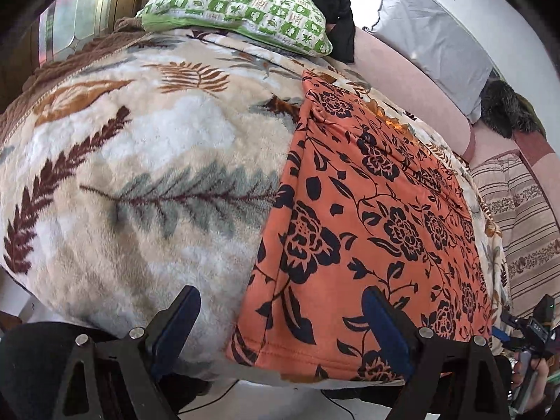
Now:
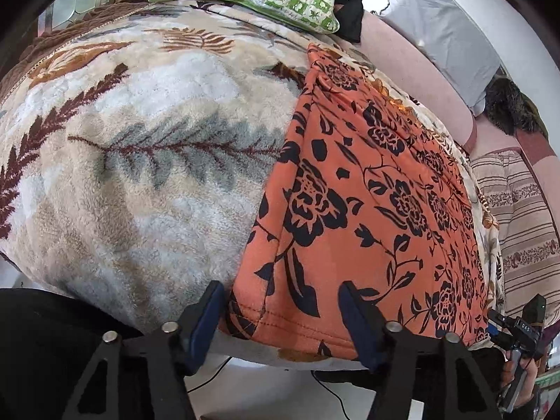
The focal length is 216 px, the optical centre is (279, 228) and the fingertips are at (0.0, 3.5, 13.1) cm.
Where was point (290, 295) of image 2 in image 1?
[288, 327]
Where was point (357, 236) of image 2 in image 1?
[350, 270]
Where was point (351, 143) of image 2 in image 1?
[345, 176]
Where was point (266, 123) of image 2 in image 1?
[263, 166]
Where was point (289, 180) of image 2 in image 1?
[284, 224]
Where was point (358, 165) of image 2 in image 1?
[351, 198]
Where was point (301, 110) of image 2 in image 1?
[295, 148]
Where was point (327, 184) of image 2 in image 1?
[321, 222]
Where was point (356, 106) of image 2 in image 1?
[350, 135]
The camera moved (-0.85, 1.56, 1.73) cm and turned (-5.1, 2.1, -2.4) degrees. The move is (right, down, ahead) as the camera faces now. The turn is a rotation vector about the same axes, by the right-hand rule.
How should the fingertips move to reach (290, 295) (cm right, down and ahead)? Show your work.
In image 1: (288, 327)
Lens distortion: small
Corrected for the turn = (288, 327) rotated by (5.1, -2.1, 2.4) degrees = (276, 305)
Disparity in x = 276 − 290 = -14 px
Pixels from centre = 276 − 279 = -3 px
Depth = (focal length × move right − pixels from centre × move ahead) ÷ disparity = (216 × (-0.85) − (-3) × 1.73) ÷ (-14) = (-183.6 − (-5.19)) ÷ (-14) = -178.41 ÷ (-14) = 12.7 cm
Right of the camera = (x − centre x) × depth ÷ focal length = (290 − 279) × 12.7 ÷ 216 = 0.6 cm
Down from the camera = (y − centre y) × depth ÷ focal length = (295 − 228) × 12.7 ÷ 216 = 3.9 cm
Offset = (right, down, depth) − fingertips = (0.6, 3.9, 12.7) − (0.0, 3.5, 13.1) = (0.6, 0.4, -0.4) cm
Is that point where the fingertips would close? yes
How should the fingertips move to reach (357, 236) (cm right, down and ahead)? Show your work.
In image 1: (350, 270)
Lens distortion: small
Corrected for the turn = (350, 270) rotated by (5.1, -2.1, 2.4) degrees = (339, 253)
Disparity in x = 339 − 357 = -18 px
Pixels from centre = 339 − 279 = 60 px
Depth = (focal length × move right − pixels from centre × move ahead) ÷ disparity = (216 × (-0.85) − 60 × 1.73) ÷ (-18) = (-183.6 − 103.8) ÷ (-18) = -287.4 ÷ (-18) = 16.0 cm
Right of the camera ≈ 6.1 cm
Down from the camera ≈ 0.6 cm
Offset = (right, down, depth) − fingertips = (6.1, 0.6, 16.0) − (0.0, 3.5, 13.1) = (6.1, -2.9, 2.9) cm
Is that point where the fingertips would close? no
